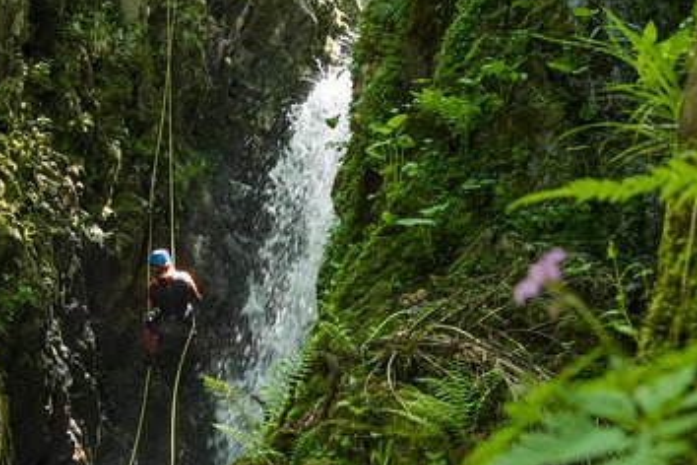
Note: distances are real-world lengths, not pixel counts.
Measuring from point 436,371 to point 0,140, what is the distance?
7.00 metres

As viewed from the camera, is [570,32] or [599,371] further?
[570,32]

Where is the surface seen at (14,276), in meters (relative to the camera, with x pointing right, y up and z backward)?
(-3.24, -0.45, -9.15)

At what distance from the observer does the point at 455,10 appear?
19.9ft

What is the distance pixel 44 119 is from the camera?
10.3 metres

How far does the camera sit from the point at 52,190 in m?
10.3

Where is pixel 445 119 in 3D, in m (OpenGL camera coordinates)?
(0.55, 0.63, -5.17)

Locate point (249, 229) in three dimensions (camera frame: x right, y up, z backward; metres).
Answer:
(-1.53, 0.03, -14.35)

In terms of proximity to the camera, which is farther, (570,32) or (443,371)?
(570,32)

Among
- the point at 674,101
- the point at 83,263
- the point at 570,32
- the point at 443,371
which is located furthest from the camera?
the point at 83,263

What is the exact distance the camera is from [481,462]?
38.5 inches

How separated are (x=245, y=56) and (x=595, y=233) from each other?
11209 millimetres

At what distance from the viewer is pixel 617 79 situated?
15.7 feet

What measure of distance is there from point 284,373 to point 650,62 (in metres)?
2.48

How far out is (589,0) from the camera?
4.99 meters

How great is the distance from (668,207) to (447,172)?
3329 mm

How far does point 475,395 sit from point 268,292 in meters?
10.5

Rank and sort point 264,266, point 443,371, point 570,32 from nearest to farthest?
point 443,371 → point 570,32 → point 264,266

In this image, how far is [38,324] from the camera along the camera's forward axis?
9.36m

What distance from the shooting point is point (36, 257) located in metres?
9.61

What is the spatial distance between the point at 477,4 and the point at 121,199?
7.49 m

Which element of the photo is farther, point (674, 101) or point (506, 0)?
point (506, 0)

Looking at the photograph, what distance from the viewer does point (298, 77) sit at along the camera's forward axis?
15.3 metres
